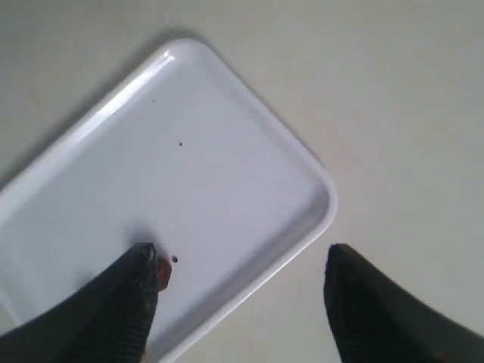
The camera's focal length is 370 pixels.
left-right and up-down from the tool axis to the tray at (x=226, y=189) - 9 millimeters left and 44 millimeters down
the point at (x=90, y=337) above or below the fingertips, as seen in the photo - below
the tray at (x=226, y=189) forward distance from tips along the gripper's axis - 160 millimeters
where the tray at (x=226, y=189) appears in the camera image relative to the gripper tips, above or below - above
